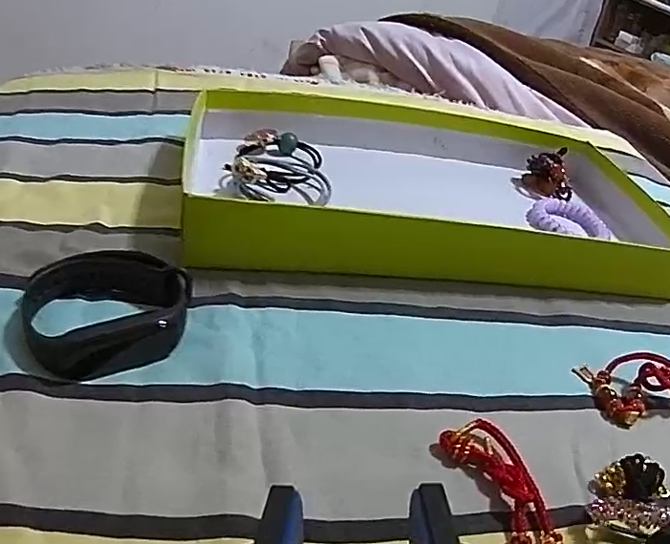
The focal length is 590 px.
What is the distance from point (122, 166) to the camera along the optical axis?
31.8 centimetres

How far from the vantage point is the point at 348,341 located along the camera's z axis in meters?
0.226

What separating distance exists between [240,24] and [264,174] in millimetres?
1199

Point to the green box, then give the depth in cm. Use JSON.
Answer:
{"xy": [429, 244], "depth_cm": 25.5}

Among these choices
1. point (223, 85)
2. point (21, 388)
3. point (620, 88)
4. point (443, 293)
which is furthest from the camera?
point (620, 88)

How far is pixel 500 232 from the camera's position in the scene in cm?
25.6

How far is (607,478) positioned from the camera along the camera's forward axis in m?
0.187

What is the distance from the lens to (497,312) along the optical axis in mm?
259

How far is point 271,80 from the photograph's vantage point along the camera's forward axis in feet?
1.568

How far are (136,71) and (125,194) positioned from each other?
0.217 meters

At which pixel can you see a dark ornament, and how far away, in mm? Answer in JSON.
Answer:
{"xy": [549, 168], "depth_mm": 369}

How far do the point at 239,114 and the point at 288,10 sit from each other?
118.5 centimetres

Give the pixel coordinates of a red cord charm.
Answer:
(515, 497)

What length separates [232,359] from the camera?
8.17 inches

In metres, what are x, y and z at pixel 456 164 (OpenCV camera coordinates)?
(0.082, -0.074, 0.391)

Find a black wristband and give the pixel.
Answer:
(104, 316)

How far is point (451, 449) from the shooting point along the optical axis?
0.185 m

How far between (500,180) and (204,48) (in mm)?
1136

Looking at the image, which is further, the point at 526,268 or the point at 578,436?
the point at 526,268

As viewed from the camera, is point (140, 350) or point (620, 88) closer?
point (140, 350)

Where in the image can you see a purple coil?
(568, 218)

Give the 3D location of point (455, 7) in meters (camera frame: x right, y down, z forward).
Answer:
(0.371, -0.855, 1.716)
